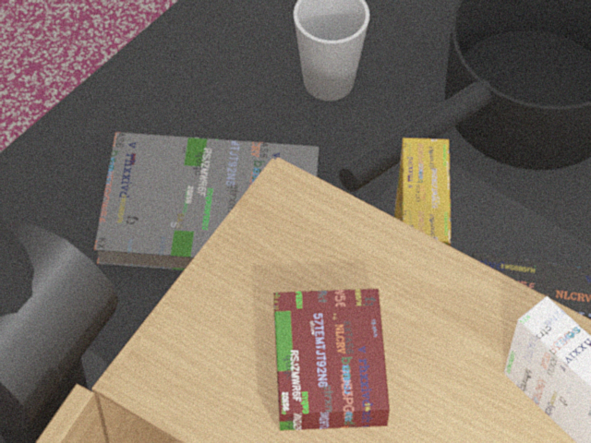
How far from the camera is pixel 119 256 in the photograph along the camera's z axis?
1.297m

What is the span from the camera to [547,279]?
4.126 feet

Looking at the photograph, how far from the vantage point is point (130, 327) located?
127.5cm

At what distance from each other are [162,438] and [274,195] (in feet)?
0.739

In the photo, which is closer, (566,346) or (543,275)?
(566,346)

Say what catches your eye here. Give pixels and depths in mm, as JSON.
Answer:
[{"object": "cup", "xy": [330, 58], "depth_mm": 1343}, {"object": "book", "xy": [178, 194], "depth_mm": 1321}]

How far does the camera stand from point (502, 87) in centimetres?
141.3

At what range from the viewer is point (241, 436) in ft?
3.253

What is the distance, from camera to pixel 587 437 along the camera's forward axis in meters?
0.972

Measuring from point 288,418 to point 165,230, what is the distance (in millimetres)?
361

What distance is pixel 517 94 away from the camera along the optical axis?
1.408 m

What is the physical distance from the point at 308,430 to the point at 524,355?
0.150 meters

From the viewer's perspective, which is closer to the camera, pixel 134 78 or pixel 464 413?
pixel 464 413

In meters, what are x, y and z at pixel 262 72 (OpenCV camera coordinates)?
(-0.031, -0.141, 1.425)

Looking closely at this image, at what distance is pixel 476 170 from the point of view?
1366 mm

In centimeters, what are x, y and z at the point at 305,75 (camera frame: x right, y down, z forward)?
(0.9, -13.5, 139.2)

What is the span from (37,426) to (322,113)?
42.9 centimetres

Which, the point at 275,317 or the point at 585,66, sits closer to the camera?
the point at 275,317
